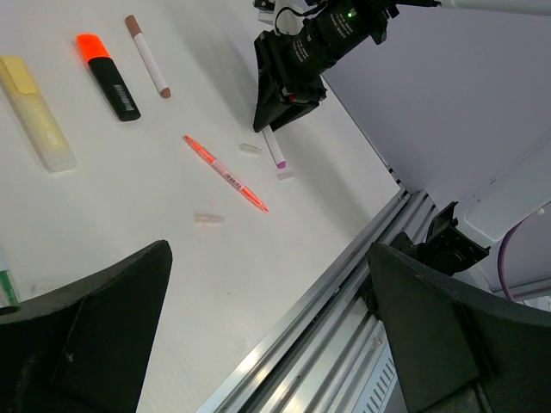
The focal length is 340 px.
- To drag the orange-red pen @ [198, 148] across to the white pen @ [161, 85], does it go up or down in the image?
- Up
- In the camera image, which side of the white pen @ [161, 85] is the hand on: right or left?
- Right
- Is the orange-red pen @ [198, 148] to the left of the fingers? Reply YES or NO.
- YES
